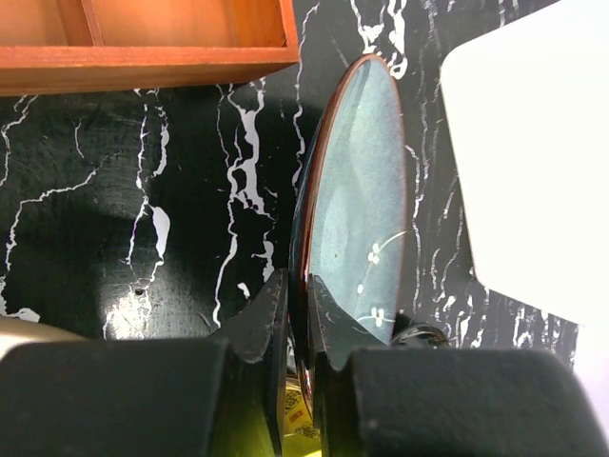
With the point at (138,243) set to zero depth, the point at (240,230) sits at 36 mm.
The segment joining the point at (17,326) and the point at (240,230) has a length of 134 mm.
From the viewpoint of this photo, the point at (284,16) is 172 mm away.
